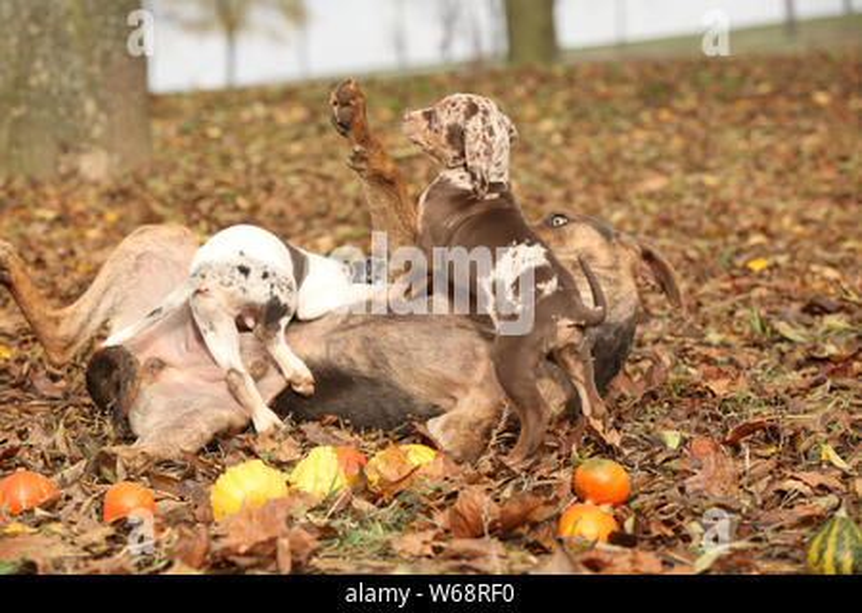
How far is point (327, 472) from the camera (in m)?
3.301
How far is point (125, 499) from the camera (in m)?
3.104
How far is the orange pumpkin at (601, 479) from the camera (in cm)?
319.3
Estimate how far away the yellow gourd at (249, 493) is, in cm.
305.9
